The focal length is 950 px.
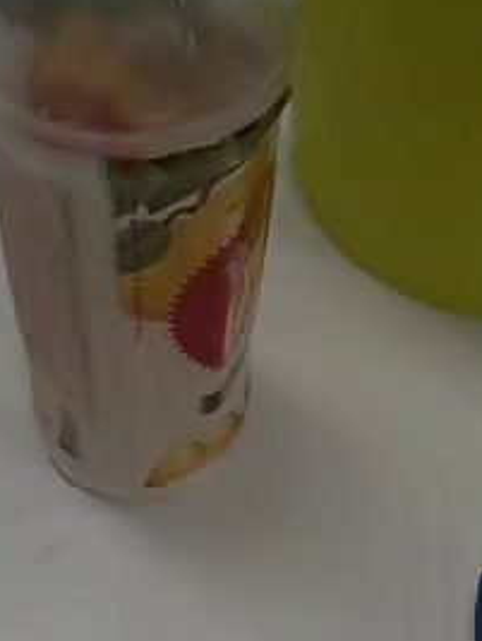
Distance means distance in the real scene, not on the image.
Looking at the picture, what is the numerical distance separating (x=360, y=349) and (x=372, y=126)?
0.08 meters

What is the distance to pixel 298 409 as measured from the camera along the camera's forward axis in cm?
31.1

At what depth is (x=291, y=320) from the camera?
0.33 metres

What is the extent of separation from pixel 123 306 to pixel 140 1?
7.0 centimetres

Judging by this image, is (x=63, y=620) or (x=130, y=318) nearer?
(x=130, y=318)

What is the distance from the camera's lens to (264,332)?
0.33 meters

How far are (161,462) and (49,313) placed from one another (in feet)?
0.23

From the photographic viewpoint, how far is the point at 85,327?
21.4cm

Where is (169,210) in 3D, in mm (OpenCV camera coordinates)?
(-15, -22, 188)

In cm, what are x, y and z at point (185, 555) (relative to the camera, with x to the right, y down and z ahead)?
(-1.6, 6.8, 27.3)

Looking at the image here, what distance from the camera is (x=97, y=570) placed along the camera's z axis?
0.875 ft

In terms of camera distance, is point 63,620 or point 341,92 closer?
point 63,620

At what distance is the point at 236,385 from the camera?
264 mm

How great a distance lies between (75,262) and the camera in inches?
7.74

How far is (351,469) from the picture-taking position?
299mm

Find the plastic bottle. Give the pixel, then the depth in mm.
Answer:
[133, 190], 181 mm

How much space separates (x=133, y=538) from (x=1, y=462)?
0.159 ft
